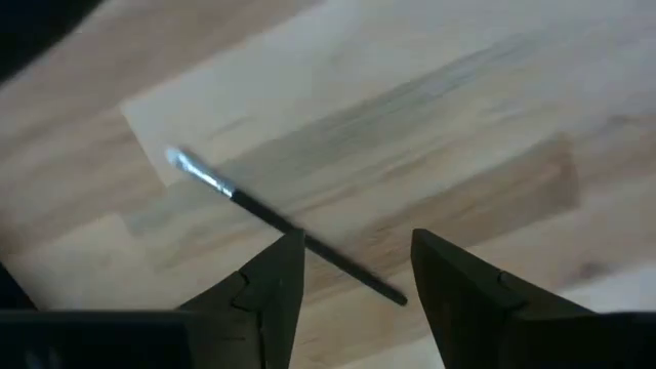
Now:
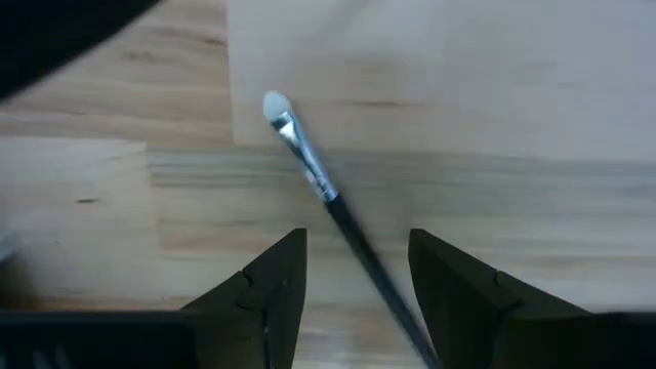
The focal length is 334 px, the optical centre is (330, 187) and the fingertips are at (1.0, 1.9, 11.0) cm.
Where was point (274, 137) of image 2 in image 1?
[185, 175]
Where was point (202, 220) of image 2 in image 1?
[174, 243]
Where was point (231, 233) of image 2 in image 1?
[198, 243]
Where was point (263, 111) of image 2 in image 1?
[169, 162]
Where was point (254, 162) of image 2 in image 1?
[183, 195]
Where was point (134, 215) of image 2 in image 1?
[134, 258]
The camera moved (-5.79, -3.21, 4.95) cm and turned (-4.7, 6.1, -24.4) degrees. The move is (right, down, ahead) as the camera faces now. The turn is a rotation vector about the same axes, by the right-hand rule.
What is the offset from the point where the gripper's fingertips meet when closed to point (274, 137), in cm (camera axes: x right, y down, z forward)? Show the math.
Same point in image 1: (185, 175)
Lens distortion: small
With the camera's turn undone = (185, 175) rotated by (4.7, -6.1, 24.4) degrees = (165, 76)
Shift in x = 165 - 274 = -109 px
Pixels from centre = 165 - 330 = -165 px
Depth = (focal length · move right - pixels from centre · move ahead) / shift = (334 · (-5.79) - (-165) · 4.95) / (-109) = (-1933.86 - (-816.75)) / (-109) = -1117.11 / (-109) = 10.2 cm
Right of the camera = (x - centre x) · depth / focal length = (274 - 330) · 10.2 / 334 = -1.7 cm
Down from the camera = (y - centre y) · depth / focal length = (137 - 187) · 10.2 / 334 = -1.5 cm
From the fingertips = (right, down, depth) - fingertips = (-1.7, -1.5, 10.2) - (1.0, 1.9, 11.0) = (-2.7, -3.4, -0.8) cm
Between the fingers? no
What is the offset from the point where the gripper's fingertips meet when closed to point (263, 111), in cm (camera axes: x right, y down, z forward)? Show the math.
Same point in image 1: (169, 162)
Lens distortion: small
With the camera's turn undone = (169, 162) rotated by (4.7, -6.1, 24.4) degrees = (153, 55)
Shift in x = 153 - 263 = -110 px
Pixels from centre = 153 - 330 = -177 px
Depth = (focal length · move right - pixels from centre · move ahead) / shift = (334 · (-5.79) - (-177) · 4.95) / (-110) = (-1933.86 - (-876.15)) / (-110) = -1057.71 / (-110) = 9.6 cm
Right of the camera = (x - centre x) · depth / focal length = (263 - 330) · 9.6 / 334 = -1.9 cm
Down from the camera = (y - centre y) · depth / focal length = (111 - 187) · 9.6 / 334 = -2.2 cm
From the fingertips = (right, down, depth) - fingertips = (-1.9, -2.2, 9.6) - (1.0, 1.9, 11.0) = (-2.9, -4.1, -1.4) cm
Between the fingers? no
